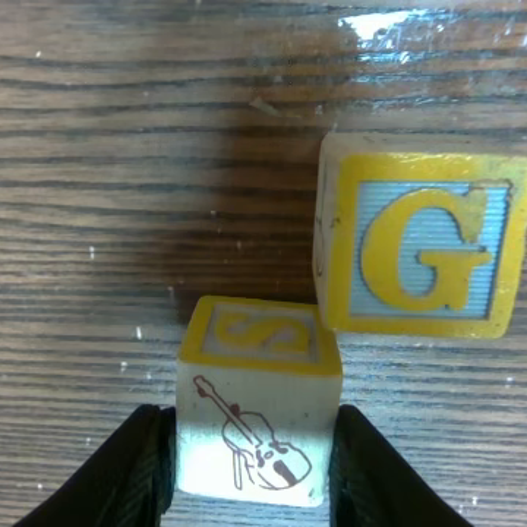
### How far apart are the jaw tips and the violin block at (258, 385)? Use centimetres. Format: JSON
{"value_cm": 1.6}

